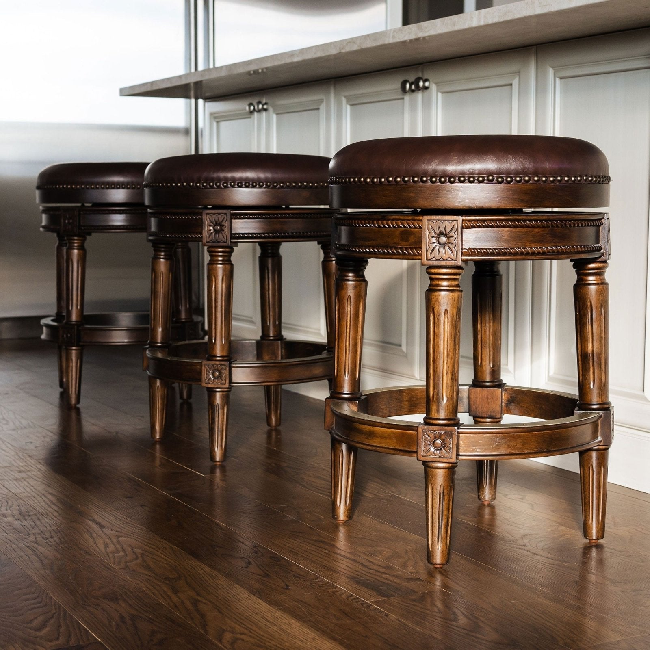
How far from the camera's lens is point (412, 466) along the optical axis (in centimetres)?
183

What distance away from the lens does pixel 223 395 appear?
1.81 m

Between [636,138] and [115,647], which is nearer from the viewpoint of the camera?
[115,647]

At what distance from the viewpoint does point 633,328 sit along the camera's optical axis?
168 cm

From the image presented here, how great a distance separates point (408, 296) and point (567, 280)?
1.60 ft

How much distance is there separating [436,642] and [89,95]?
10.8 ft

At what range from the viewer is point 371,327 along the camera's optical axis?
92.7 inches

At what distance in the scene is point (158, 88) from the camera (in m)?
2.73

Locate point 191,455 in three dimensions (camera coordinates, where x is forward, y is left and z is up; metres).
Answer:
(1.92, 0.28, -0.27)

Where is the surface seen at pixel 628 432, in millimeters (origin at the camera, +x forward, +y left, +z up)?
(1696, -558, -197)

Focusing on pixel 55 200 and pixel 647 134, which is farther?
pixel 55 200

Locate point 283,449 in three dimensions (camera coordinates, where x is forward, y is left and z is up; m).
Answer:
(1.96, 0.09, -0.27)

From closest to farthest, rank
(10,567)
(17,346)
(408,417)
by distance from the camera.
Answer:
1. (10,567)
2. (408,417)
3. (17,346)

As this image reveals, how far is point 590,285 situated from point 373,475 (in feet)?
2.01

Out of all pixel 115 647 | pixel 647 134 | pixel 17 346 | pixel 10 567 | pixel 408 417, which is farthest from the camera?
pixel 17 346

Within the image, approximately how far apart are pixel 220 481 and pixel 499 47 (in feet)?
3.31

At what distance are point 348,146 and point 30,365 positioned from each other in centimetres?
206

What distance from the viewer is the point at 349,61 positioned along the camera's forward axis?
6.87 feet

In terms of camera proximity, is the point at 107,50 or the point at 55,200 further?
the point at 107,50

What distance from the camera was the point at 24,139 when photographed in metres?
3.72

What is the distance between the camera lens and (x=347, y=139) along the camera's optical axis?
2.34 metres

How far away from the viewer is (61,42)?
148 inches

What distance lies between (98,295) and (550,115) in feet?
8.39
